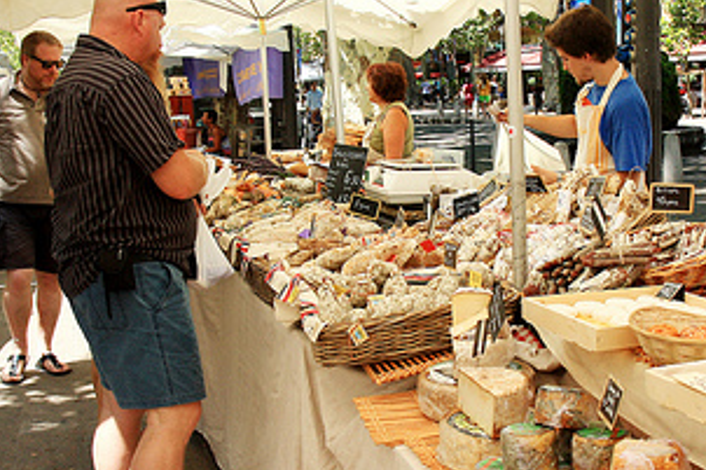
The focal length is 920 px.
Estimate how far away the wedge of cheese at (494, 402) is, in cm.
217.8
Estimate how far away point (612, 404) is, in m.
1.94
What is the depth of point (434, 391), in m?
2.50
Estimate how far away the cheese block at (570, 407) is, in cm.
202.5
